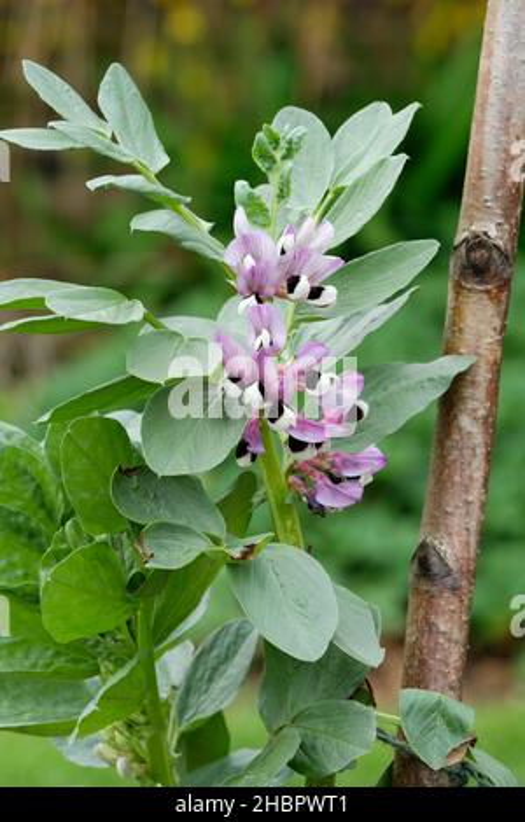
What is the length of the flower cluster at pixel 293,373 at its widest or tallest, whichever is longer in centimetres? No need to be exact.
close to 13 centimetres
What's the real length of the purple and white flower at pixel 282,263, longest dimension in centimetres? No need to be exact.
Around 5 centimetres, longest side.
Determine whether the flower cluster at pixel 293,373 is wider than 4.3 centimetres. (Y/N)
Y
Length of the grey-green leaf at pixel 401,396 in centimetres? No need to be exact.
I make the grey-green leaf at pixel 401,396 about 7 centimetres.
